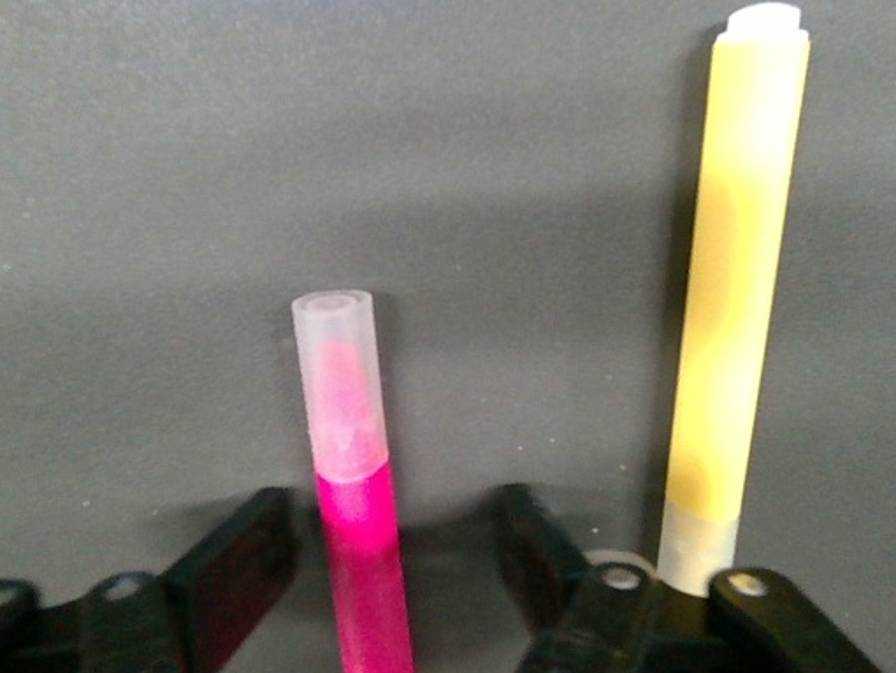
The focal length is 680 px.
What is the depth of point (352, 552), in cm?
13.9
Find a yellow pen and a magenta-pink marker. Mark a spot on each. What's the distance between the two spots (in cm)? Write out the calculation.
Yellow pen: pixel (737, 296), depth: about 12.6 cm
Magenta-pink marker: pixel (350, 506), depth: about 13.6 cm
Offset across the image: about 8.5 cm
Depth offset = 13.6 - 12.6 = 1.0 cm
Distance = sqrt(offset across the image^2 + depth offset^2) = sqrt(8.5^2 + 1.0^2) = 8.6 cm
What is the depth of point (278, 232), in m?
0.133
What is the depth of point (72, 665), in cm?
10.2
